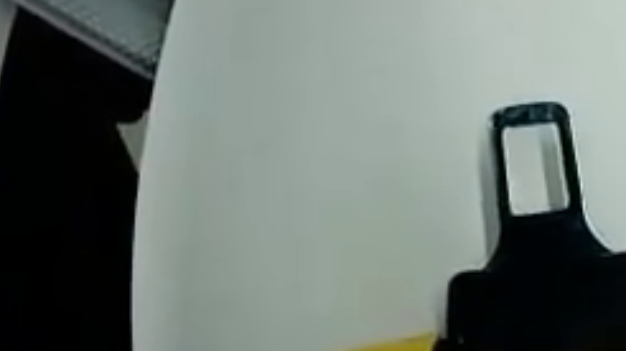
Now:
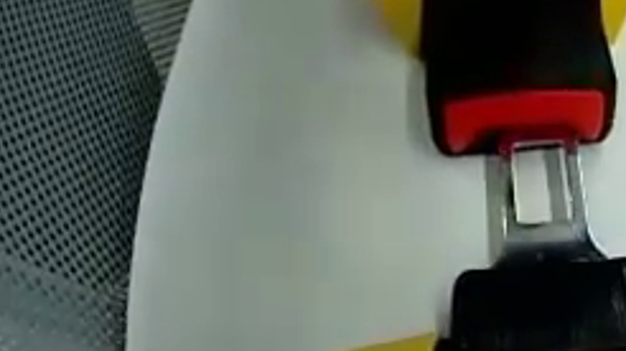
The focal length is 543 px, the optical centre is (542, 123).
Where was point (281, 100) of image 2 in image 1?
out of view
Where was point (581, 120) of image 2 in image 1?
out of view
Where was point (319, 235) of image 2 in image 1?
out of view
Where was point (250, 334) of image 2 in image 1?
out of view
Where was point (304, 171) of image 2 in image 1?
out of view
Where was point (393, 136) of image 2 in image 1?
out of view
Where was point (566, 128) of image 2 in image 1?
out of view
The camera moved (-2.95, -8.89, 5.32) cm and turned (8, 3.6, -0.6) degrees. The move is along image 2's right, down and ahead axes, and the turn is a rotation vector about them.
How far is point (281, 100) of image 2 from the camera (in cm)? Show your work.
Same point in image 1: out of view, so can't triangulate
Estimated depth ≈ 16.1 cm
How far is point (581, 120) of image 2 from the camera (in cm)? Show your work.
Same point in image 1: out of view, so can't triangulate
Estimated depth ≈ 14.4 cm
